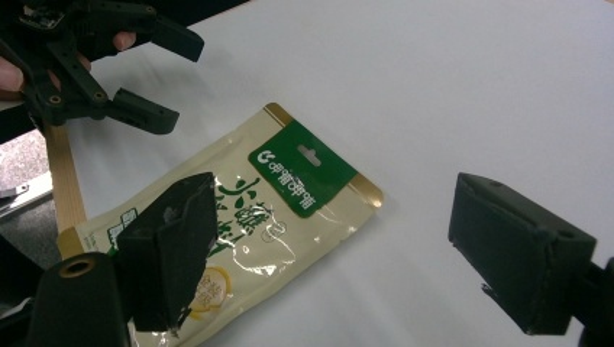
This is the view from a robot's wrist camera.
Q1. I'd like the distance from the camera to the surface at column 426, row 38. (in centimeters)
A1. ~30.3 centimeters

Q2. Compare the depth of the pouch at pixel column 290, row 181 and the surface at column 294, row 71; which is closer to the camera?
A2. the pouch at pixel column 290, row 181

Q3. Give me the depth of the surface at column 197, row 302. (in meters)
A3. ~0.174 meters

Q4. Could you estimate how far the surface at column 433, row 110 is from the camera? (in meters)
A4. ~0.251 meters

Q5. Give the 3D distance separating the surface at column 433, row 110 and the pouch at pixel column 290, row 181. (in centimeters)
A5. ~13.0 centimeters

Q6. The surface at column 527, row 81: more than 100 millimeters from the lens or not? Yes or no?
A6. yes

